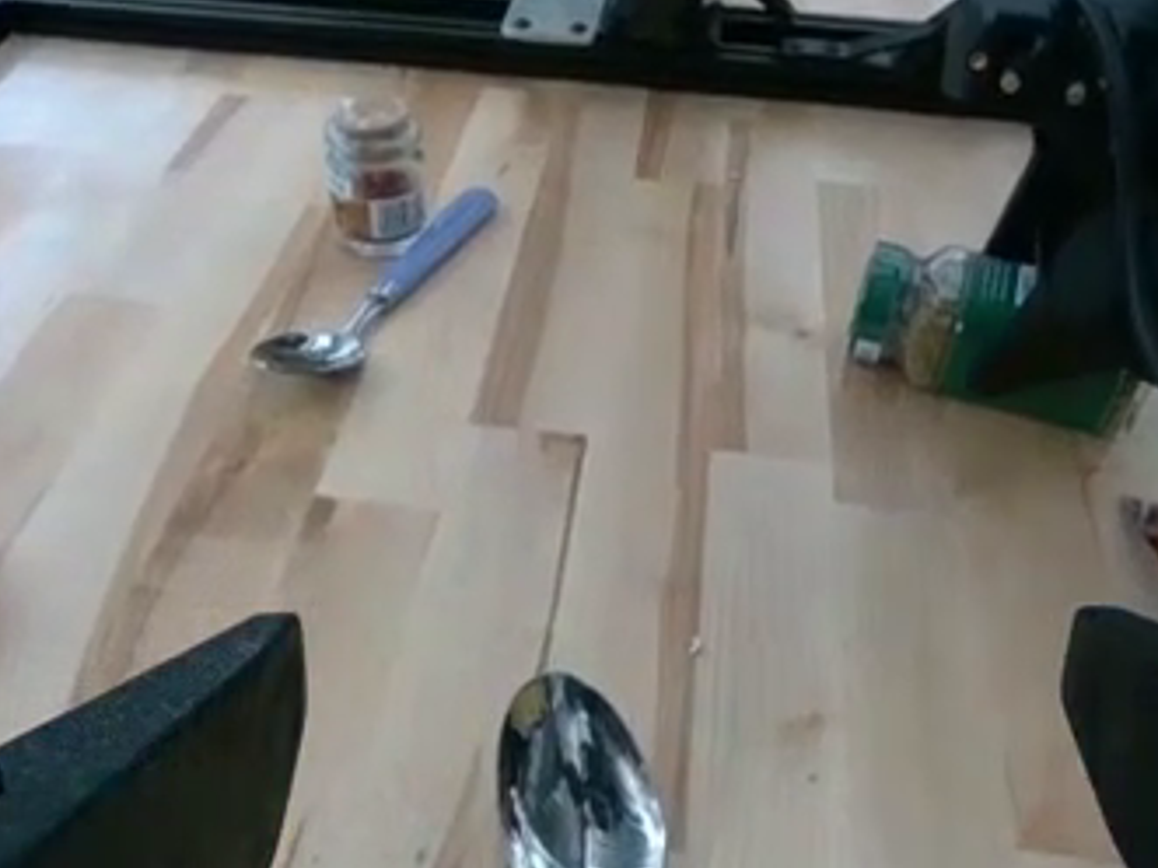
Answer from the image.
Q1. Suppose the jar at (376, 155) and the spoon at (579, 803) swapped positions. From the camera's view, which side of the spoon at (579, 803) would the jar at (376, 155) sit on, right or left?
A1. right

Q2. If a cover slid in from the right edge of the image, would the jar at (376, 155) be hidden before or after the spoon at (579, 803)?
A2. after

